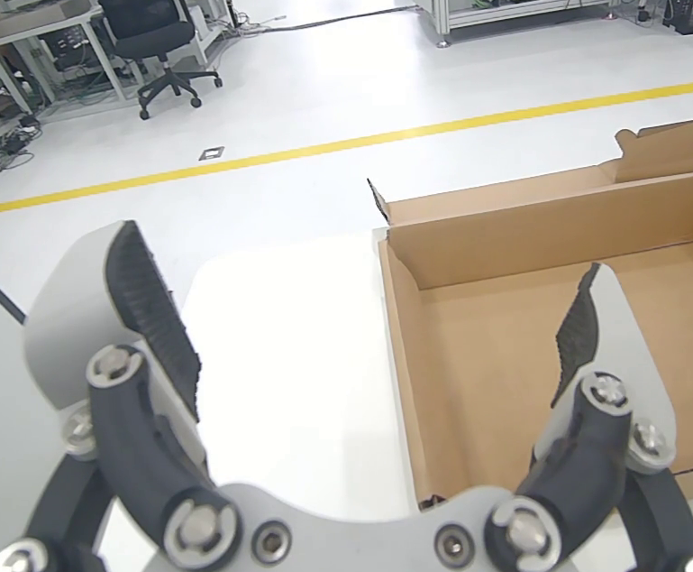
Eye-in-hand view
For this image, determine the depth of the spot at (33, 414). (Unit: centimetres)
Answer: 54.4 cm
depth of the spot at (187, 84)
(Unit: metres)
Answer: 2.835 m
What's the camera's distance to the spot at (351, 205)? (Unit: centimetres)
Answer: 171.0 cm
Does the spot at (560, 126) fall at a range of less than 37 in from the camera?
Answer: No
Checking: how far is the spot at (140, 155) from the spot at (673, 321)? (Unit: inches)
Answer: 104.1 in
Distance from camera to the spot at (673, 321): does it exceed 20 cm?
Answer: Yes
